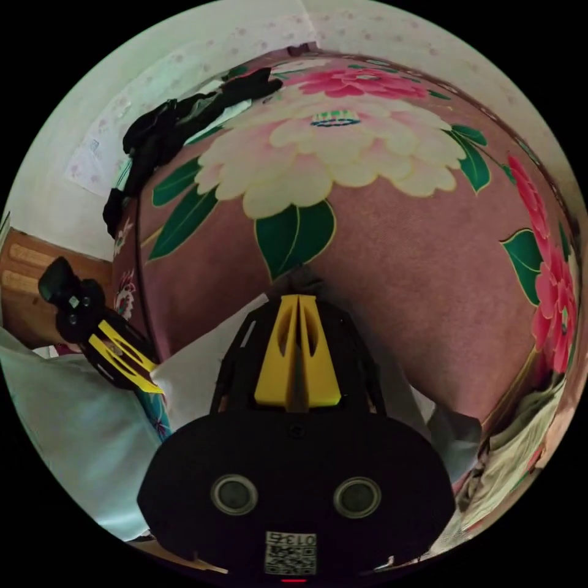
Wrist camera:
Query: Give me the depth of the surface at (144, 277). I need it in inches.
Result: About 11.2 in.
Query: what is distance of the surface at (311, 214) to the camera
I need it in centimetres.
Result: About 21.6 cm.
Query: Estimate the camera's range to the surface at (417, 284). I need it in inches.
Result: About 6.9 in.
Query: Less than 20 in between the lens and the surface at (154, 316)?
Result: Yep.
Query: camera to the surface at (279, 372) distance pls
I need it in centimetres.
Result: About 6.9 cm.
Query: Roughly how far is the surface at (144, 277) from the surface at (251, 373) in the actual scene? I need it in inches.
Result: About 15.1 in.
